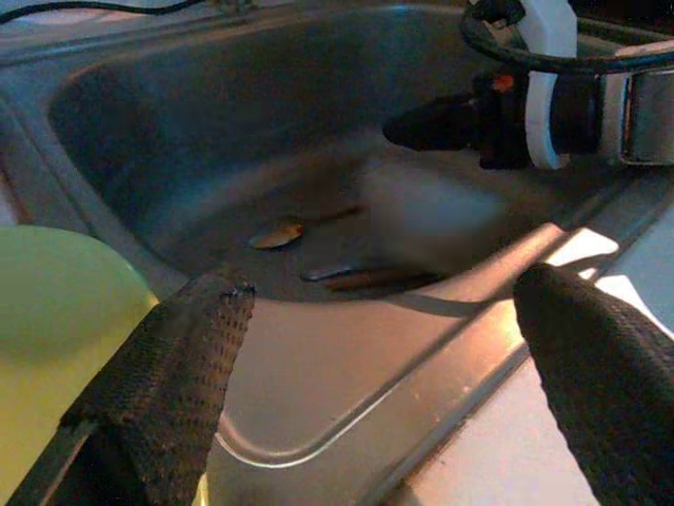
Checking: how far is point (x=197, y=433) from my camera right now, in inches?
2.8 inches
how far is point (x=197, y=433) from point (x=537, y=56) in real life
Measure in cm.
18.9 centimetres
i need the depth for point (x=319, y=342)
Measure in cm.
14.6 centimetres
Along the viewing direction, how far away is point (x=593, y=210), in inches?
8.0 inches
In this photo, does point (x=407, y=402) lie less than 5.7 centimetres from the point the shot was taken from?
no
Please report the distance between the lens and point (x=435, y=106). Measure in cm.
26.4 centimetres
